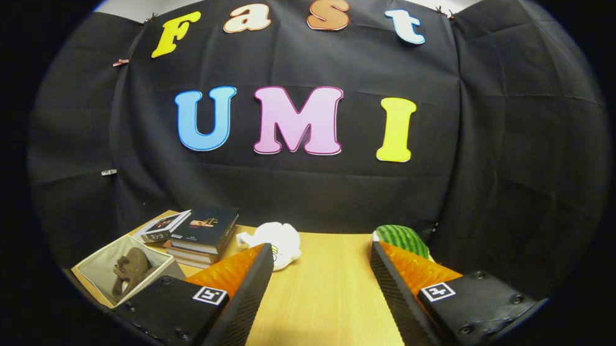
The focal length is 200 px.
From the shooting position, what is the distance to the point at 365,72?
74.1 cm

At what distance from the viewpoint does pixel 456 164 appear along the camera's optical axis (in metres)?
0.821

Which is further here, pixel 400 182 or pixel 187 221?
pixel 400 182

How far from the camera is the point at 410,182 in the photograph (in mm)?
851

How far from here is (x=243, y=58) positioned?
2.387 ft

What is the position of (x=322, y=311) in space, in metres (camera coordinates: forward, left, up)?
(0.368, -0.024, -0.374)

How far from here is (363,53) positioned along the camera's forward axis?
2.359 ft

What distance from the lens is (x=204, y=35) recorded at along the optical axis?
2.243 ft

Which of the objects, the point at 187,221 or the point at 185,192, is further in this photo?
the point at 185,192

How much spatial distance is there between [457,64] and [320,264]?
1249mm

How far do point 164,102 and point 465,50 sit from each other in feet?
5.251

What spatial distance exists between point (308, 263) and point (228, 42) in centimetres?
108.8

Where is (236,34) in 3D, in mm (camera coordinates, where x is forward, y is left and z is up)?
(693, 358, 735)

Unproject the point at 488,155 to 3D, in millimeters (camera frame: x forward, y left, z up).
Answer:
(615, -776, 77)

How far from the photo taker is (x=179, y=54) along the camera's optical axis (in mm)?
704

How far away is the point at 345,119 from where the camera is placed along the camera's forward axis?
0.790 meters

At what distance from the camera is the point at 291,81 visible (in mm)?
755

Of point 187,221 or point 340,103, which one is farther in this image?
point 340,103

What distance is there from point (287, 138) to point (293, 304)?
675 mm

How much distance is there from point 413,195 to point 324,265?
586 mm

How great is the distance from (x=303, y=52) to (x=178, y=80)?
0.628m
